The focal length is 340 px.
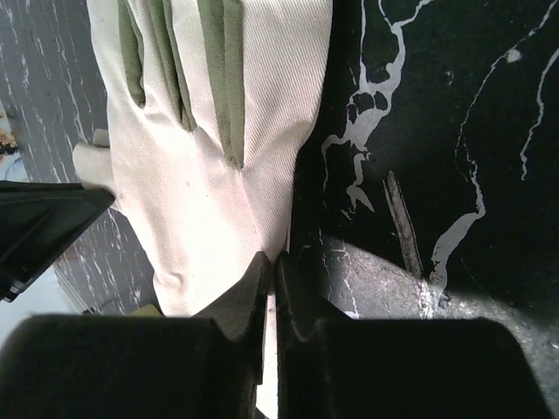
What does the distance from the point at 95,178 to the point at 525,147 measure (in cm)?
23.9

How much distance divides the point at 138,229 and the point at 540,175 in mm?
211

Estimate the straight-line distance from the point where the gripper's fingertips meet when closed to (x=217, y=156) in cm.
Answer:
5.1

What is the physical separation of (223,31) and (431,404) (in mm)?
134

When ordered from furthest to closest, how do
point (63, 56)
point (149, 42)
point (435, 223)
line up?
point (63, 56)
point (149, 42)
point (435, 223)

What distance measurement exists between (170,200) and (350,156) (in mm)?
113

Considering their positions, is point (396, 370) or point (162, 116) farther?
point (162, 116)

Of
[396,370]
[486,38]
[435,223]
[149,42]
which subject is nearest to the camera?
[396,370]

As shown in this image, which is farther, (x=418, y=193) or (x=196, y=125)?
(x=196, y=125)

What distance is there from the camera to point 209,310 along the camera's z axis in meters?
0.08

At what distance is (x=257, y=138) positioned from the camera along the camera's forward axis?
13.0 cm

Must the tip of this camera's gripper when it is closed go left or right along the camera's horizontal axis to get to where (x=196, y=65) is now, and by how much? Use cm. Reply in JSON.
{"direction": "left", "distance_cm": 3.2}

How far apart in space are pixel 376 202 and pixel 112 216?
1.039 feet

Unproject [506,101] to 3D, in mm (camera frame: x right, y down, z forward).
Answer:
(60, -30, 90)

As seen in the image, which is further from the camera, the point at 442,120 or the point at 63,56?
the point at 63,56

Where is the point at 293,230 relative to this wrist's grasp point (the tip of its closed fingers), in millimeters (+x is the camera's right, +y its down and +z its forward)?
(9, -11, 17)

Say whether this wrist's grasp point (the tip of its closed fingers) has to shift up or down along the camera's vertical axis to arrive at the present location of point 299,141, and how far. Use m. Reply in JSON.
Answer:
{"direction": "up", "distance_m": 0.047}

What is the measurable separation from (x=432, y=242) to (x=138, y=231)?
0.18 metres

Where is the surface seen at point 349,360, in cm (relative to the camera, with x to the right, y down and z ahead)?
(0.6, 1.3, 3.1)

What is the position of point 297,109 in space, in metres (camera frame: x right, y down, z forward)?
(0.006, -0.037, 0.123)

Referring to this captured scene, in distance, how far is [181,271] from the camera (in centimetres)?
22.1

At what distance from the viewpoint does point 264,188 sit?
5.37 inches

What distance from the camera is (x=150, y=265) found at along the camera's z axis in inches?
12.87

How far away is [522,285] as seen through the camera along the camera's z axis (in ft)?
0.33

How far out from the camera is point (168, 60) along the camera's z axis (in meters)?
0.15

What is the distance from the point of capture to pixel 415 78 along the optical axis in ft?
0.34

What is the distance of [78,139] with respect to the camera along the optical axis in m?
0.36
